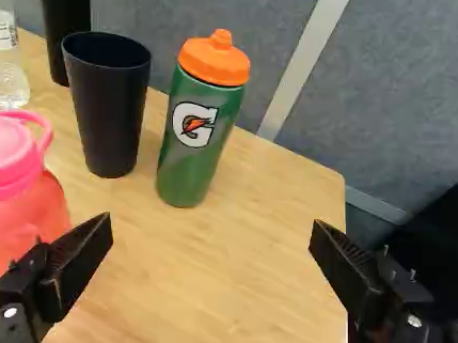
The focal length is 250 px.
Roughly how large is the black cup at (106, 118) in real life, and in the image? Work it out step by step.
True span: about 18.4 cm
Endpoints: (106, 33), (106, 176)
Span in pixels = 176 - 33 = 143 px
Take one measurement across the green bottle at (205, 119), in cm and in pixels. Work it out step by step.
True span: about 7.2 cm
Endpoints: (168, 109), (232, 126)
Span in pixels = sqrt((232 - 168)^2 + (126 - 109)^2) = 66 px
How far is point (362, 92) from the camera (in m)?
0.455
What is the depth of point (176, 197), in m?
0.349
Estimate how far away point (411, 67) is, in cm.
40.6
